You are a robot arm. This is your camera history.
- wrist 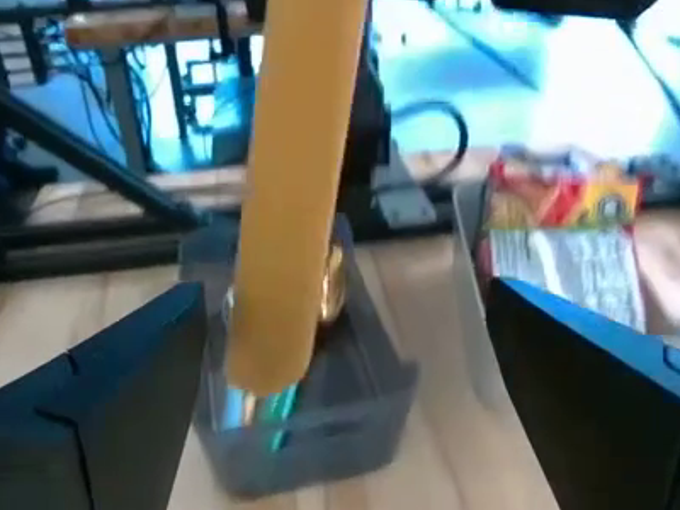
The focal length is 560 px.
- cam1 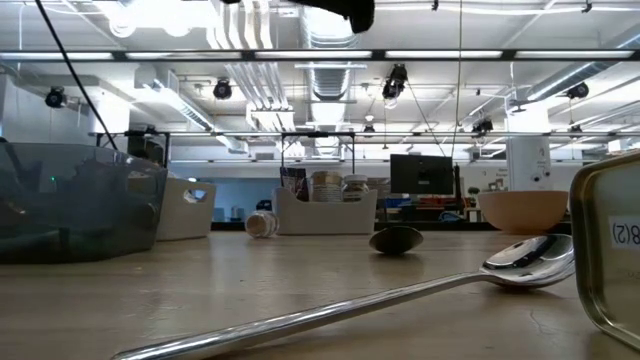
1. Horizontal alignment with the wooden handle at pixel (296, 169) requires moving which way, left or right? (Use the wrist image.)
left
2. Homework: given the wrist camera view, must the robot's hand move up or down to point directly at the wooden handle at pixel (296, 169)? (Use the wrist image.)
up
